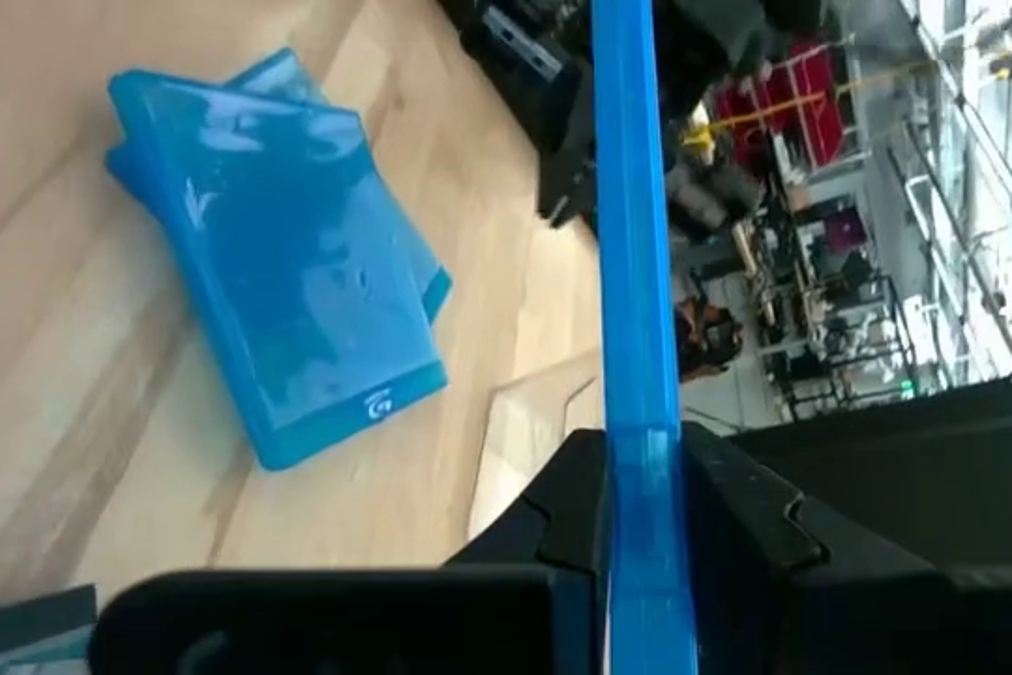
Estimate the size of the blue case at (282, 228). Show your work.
Physical size ≈ 16.8 cm
Edge pixels: (220, 86), (368, 424)
Apparent size = √((368 − 220)² + (424 − 86)²) = 369 px
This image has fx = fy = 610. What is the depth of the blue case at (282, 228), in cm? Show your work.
Depth = focal length × physical size / apparent size = 610 × 16.8 / 369 = 27.8 cm
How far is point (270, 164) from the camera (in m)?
0.285
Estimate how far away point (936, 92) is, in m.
4.826
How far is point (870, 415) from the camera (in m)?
3.205
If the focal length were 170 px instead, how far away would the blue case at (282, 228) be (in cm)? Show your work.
Depth = focal length × physical size / apparent size = 170 × 16.8 / 369 = 7.7 cm
